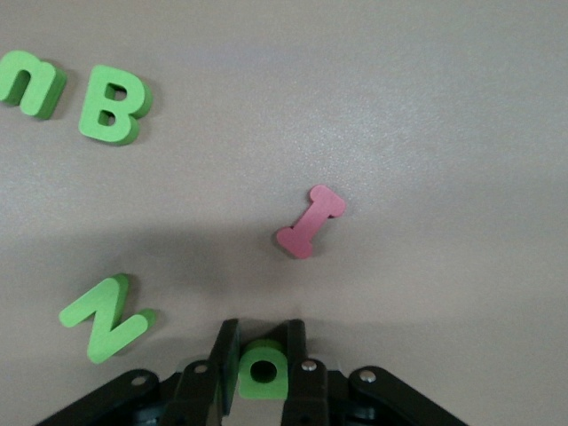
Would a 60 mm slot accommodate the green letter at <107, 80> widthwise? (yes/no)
yes
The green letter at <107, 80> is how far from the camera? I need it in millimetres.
It's 145 mm away.
